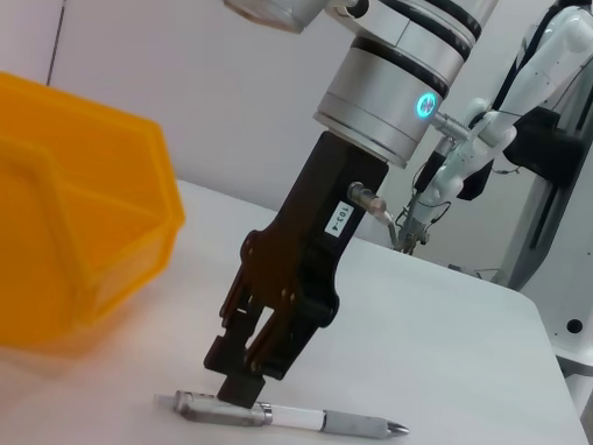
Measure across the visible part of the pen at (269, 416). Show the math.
Actual size ≈ 14.6 cm
Edge pixels: (158, 402), (405, 434)
Size in pixels = sqrt((405 - 158)^2 + (434 - 402)^2) = 249 px
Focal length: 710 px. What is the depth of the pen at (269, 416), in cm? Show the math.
Distance = focal length * actual size / size in pixels = 710 * 14.6 / 249 = 41.6 cm
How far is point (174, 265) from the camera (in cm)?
56.9
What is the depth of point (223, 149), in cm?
81.8
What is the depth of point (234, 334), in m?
0.37
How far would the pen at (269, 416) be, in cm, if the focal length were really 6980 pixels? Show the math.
Distance = focal length * actual size / size in pixels = 6980 * 14.6 / 249 = 409.3 cm
